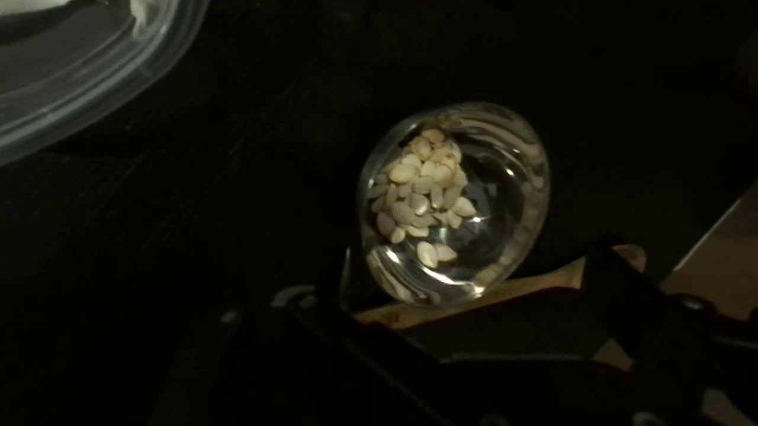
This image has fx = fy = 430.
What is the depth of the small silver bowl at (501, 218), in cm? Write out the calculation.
Actual size: about 11.8 cm
Edges: (445, 106), (464, 303)
Apparent size = sqrt((464 - 445)^2 + (303 - 106)^2) = 198 px
Depth = focal length * actual size / apparent size = 430 * 11.8 / 198 = 25.6 cm
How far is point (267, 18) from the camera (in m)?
0.222
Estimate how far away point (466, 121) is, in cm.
25.6
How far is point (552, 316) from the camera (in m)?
0.404
